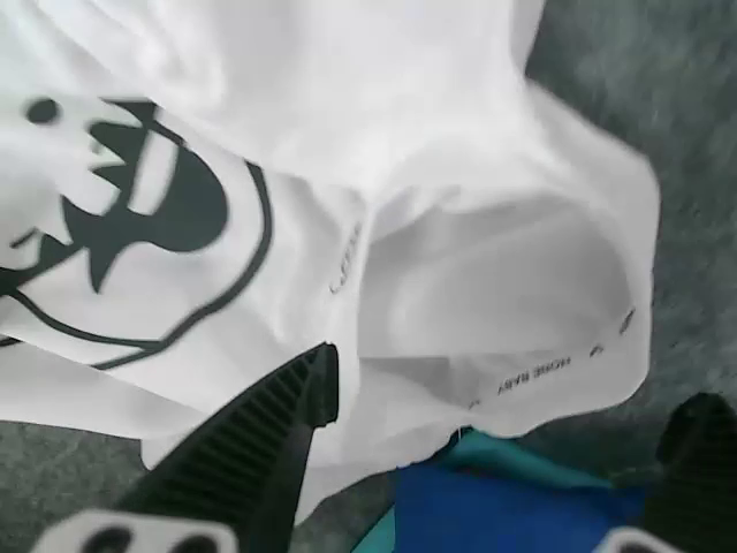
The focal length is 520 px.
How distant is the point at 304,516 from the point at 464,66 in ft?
0.66

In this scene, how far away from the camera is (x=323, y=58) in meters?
0.16

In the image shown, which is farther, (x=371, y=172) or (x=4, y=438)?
(x=4, y=438)

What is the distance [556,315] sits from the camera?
202 millimetres

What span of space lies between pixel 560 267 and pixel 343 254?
0.08 m

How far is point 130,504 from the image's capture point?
0.255ft

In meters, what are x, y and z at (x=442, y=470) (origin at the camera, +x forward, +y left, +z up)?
(0.204, -0.025, -0.076)

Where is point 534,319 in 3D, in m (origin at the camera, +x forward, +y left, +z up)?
(0.202, -0.060, -0.017)

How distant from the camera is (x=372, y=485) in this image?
234 mm

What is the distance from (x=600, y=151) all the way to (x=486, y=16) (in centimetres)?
5.9

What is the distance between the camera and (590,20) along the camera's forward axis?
0.533ft

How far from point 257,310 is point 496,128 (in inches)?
4.25

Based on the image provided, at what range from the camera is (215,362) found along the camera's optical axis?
0.20 meters

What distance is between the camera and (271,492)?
0.09 m

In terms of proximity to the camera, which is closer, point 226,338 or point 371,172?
point 371,172

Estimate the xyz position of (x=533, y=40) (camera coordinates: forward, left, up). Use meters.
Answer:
(0.164, -0.048, 0.074)

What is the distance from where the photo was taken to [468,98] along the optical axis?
0.555 ft

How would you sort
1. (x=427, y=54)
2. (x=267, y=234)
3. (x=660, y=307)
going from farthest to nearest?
(x=660, y=307) → (x=267, y=234) → (x=427, y=54)

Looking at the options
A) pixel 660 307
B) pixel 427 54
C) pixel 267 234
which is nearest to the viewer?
pixel 427 54

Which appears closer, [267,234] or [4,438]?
[267,234]

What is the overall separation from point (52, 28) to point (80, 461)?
16.7cm

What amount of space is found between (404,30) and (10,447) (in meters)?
0.22

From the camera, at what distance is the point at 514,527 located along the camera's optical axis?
192 millimetres
